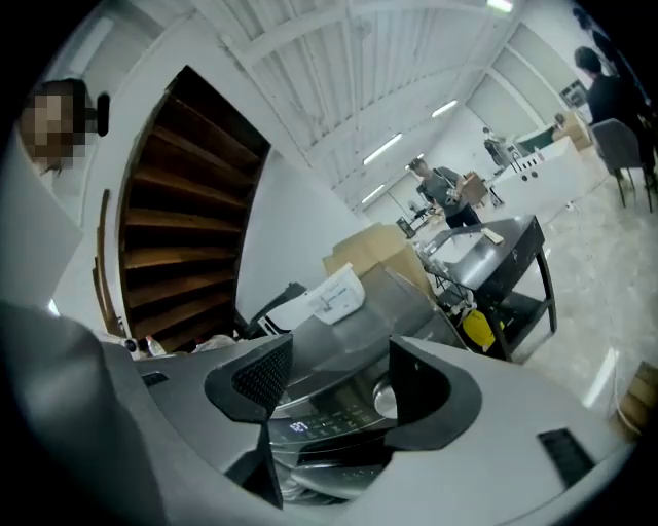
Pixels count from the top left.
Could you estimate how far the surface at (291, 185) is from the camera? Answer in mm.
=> 1638 millimeters
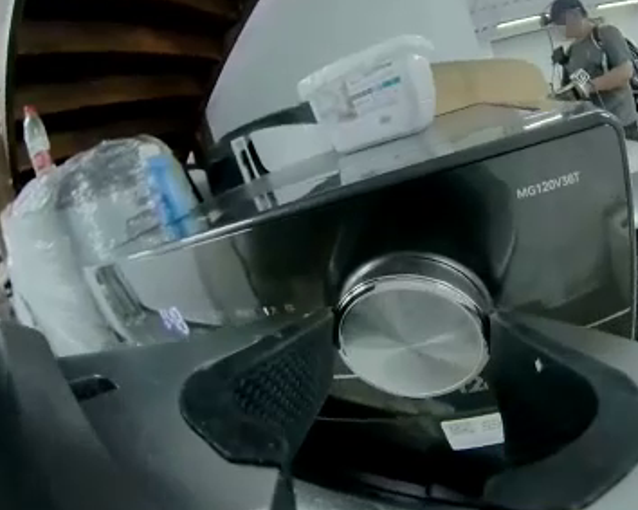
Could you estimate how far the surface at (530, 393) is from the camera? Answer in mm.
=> 61 millimeters
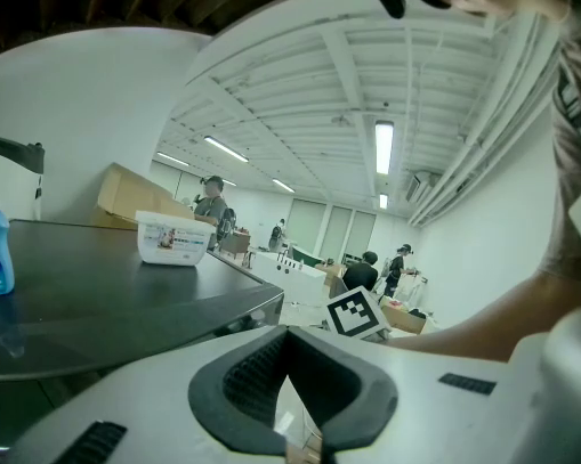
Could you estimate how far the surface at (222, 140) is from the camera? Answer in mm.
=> 3780 millimeters
